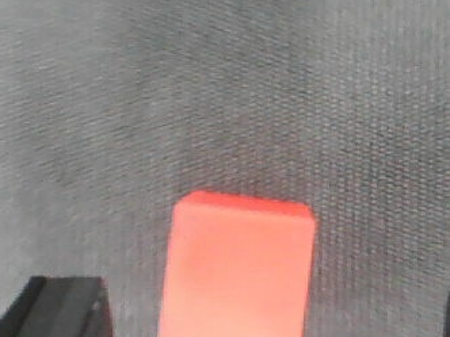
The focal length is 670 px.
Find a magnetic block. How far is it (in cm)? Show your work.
Location: (236, 283)
Endpoints: (167, 267), (308, 284)
Size in the image = sqrt((308 - 167)**2 + (284 - 267)**2) = 142 px
Physical size ~ 3.3 cm
Distance from the camera = focal length * physical size / size in the image = 670 * 3.3 / 142 = 15.6 cm
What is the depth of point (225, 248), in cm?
15.7
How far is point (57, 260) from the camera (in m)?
0.191
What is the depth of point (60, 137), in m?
0.191
